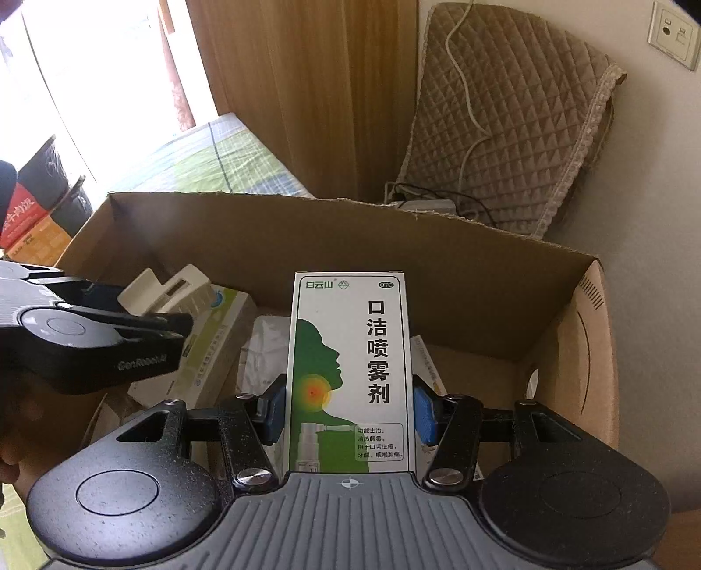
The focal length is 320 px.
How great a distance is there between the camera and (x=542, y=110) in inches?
15.51

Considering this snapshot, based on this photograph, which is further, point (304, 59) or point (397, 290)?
point (304, 59)

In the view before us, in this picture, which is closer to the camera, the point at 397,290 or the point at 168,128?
the point at 397,290

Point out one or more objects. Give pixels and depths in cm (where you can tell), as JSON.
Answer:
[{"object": "wooden panel", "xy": [306, 88], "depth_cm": 57.6}, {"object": "clip", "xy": [171, 289], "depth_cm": 21.0}, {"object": "wall socket", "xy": [675, 34]}]

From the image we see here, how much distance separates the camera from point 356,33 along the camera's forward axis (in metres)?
0.52

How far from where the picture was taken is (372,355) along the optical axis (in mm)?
129

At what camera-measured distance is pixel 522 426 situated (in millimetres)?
74

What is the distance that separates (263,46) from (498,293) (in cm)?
60.5

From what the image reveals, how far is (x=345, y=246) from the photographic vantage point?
0.18 meters

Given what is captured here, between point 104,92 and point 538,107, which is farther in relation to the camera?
point 104,92

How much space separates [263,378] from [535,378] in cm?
18.5

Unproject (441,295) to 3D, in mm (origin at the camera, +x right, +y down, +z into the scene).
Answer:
(57, -6, 190)

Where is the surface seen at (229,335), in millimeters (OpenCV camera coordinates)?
(-90, 24, 243)

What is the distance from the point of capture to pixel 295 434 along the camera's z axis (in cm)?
11.6

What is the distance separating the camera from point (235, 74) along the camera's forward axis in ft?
1.57

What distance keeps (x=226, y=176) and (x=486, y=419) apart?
431mm

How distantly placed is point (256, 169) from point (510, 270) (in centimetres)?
35.9

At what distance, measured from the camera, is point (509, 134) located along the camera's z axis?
47.7 cm
